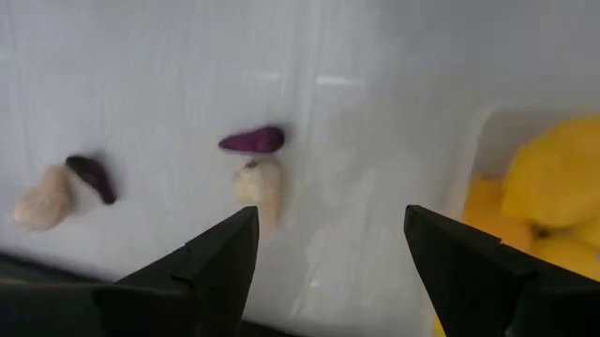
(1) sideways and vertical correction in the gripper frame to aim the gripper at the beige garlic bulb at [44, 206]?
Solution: left by 26.7 centimeters and down by 7.8 centimeters
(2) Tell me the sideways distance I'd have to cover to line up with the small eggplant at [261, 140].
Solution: left by 4.3 centimeters
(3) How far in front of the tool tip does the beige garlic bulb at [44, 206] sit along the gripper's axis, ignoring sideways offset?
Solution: about 17.1 centimeters
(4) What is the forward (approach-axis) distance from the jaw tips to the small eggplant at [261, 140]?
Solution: about 13.5 centimeters
